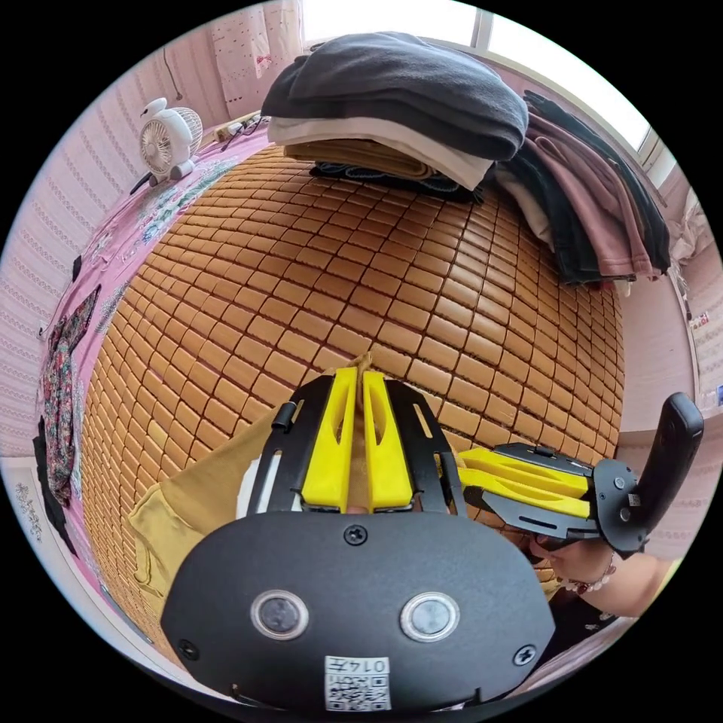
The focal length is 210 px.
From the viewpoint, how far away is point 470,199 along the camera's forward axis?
0.776ft

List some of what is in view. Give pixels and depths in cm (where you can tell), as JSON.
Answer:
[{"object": "bamboo mat", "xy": [376, 279]}, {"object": "yellow short sleeve shirt", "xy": [192, 497], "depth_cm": 14.6}, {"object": "white fan", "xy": [167, 139]}]

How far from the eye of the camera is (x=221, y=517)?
14.6cm

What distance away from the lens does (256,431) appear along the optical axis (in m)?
0.16
